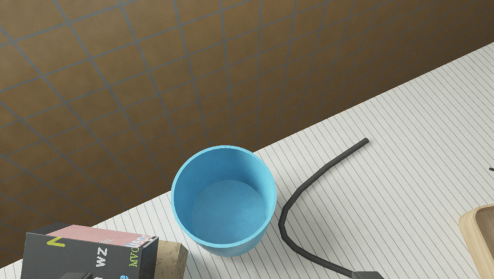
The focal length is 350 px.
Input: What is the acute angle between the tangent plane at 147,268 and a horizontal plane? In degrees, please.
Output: 90
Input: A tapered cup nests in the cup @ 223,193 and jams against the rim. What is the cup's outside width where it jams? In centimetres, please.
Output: 8.1
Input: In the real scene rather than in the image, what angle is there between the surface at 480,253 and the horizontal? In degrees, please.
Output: 90
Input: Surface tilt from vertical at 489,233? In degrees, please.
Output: 90
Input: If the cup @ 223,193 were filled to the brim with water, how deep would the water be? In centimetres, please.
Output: 7.0
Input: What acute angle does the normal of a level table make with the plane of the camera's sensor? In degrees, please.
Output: 63
